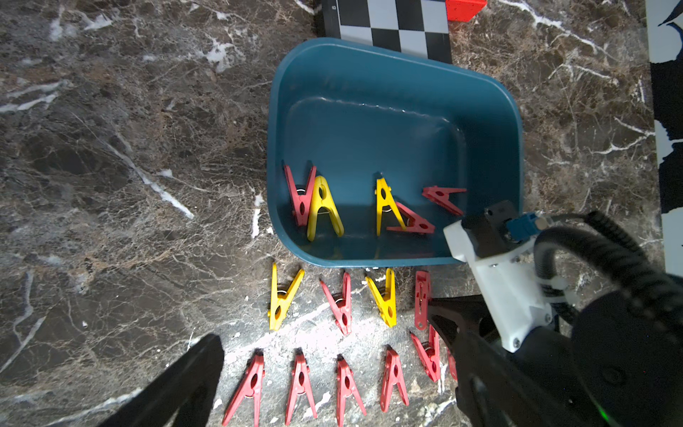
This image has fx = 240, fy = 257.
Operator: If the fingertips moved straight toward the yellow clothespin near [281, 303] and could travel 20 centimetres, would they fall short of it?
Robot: No
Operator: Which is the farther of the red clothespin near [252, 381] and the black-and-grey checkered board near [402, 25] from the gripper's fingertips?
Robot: The black-and-grey checkered board
